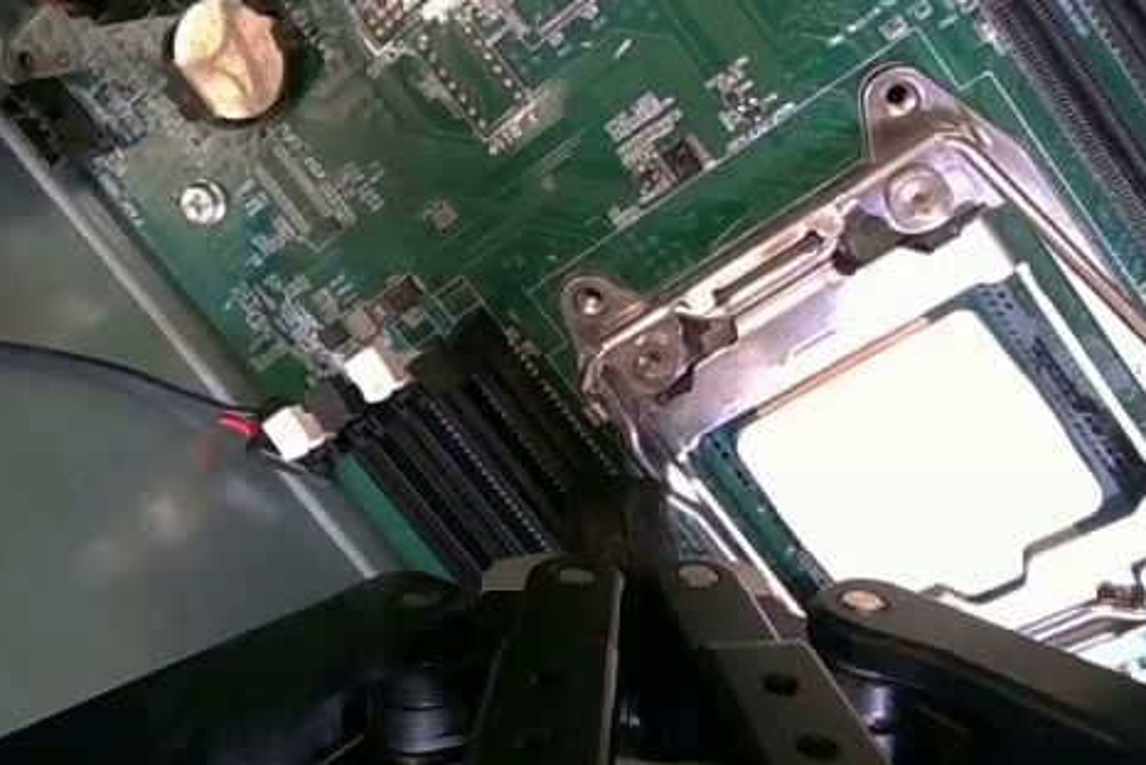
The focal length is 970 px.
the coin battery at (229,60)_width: 2.2 cm
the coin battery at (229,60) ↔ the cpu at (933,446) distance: 12.5 cm
